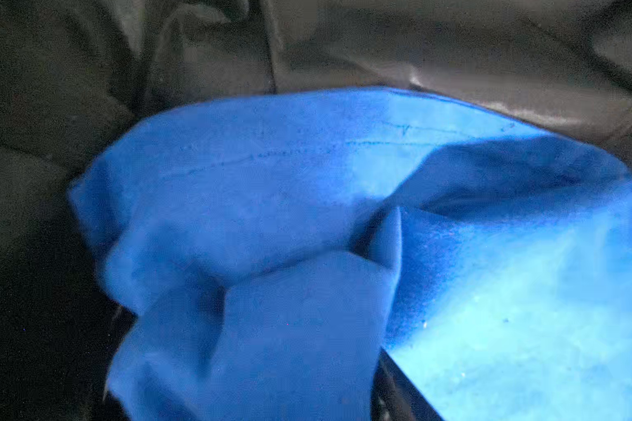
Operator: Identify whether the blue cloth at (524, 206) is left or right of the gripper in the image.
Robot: right
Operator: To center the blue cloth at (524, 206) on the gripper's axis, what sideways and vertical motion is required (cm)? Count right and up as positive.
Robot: 8.4, 3.7
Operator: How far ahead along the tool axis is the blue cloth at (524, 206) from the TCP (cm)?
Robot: 2.4
